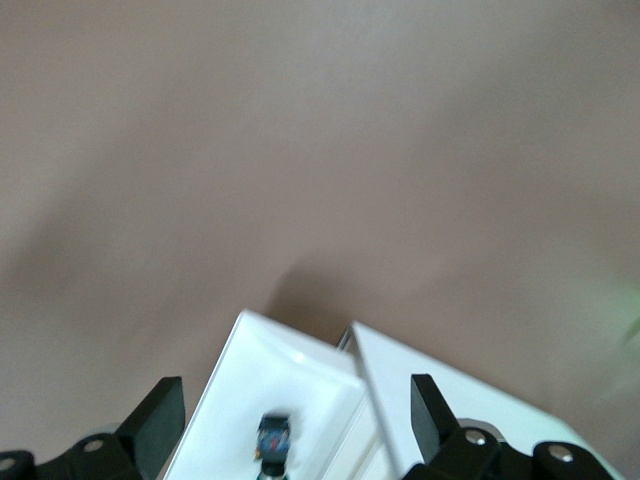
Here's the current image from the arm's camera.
The depth of the drawer @ (301,365) is 44.1 centimeters.
From pixel (379,393) to the button @ (272,438) it is 16.1 centimeters.
Measured in 3D, the distance from pixel (134,245) to the drawer @ (301,365) is 25.5 centimeters.
